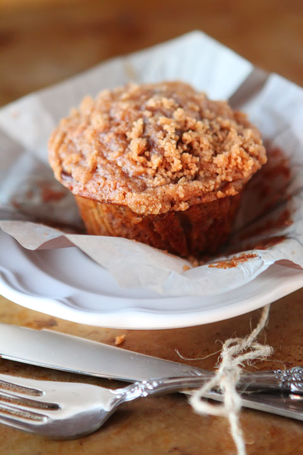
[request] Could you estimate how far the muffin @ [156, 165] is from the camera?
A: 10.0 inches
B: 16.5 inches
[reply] A: 10.0 inches
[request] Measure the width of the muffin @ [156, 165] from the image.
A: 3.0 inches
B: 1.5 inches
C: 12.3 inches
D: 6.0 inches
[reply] A: 3.0 inches
